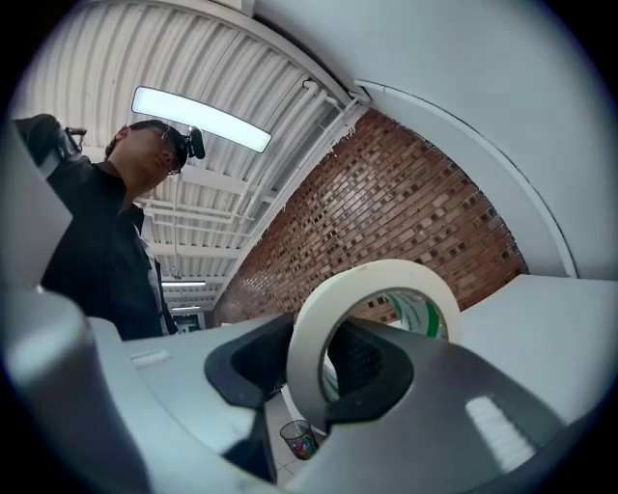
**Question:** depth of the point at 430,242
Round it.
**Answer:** about 74 cm

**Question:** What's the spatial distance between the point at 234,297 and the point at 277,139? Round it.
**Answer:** about 336 cm

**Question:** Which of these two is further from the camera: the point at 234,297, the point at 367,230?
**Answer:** the point at 234,297

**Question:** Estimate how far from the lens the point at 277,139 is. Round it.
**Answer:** about 126 cm

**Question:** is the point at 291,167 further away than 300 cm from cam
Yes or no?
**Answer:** no

